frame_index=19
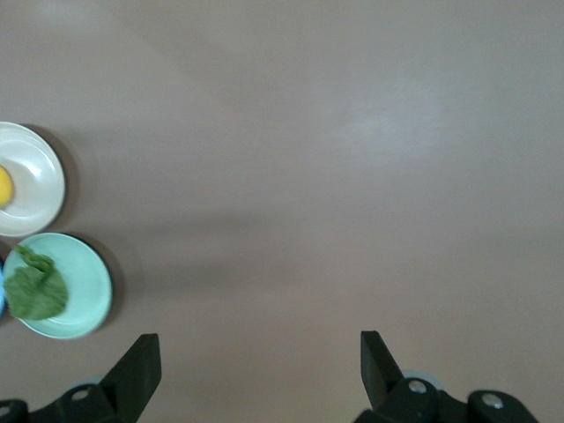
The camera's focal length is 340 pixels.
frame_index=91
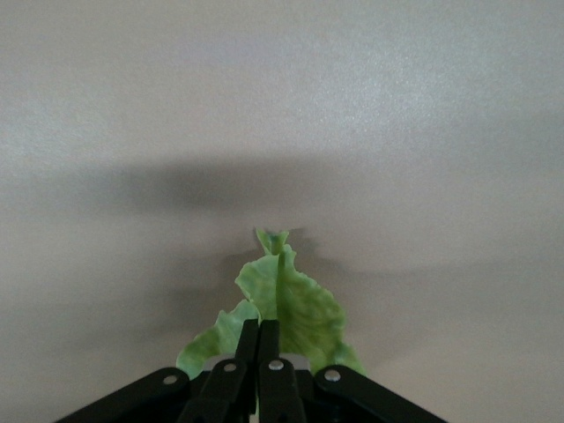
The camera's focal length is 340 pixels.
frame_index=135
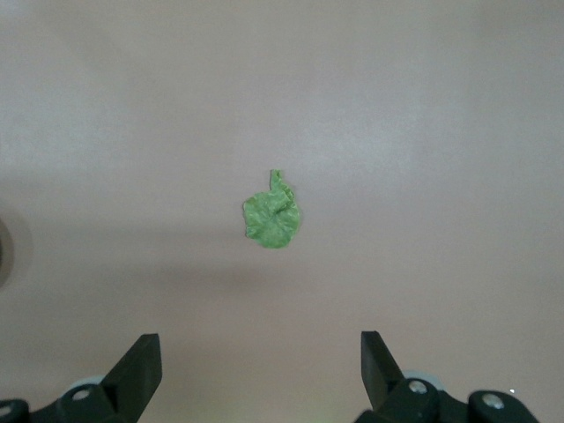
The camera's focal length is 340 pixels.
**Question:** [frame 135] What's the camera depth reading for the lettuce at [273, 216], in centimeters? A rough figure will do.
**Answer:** 64 cm

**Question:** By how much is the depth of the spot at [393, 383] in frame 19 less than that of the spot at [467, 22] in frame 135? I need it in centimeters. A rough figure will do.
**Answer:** 48 cm

